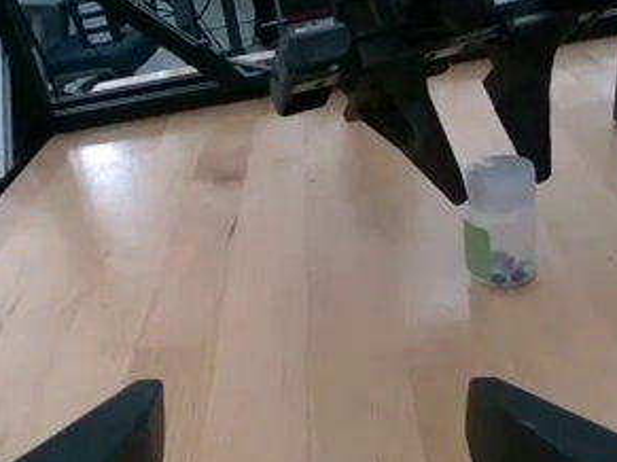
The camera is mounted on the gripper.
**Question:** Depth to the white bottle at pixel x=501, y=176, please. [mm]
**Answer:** About 328mm

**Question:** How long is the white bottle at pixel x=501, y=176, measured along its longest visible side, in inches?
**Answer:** About 2.7in

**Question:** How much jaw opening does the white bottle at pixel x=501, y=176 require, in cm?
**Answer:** About 3.4cm

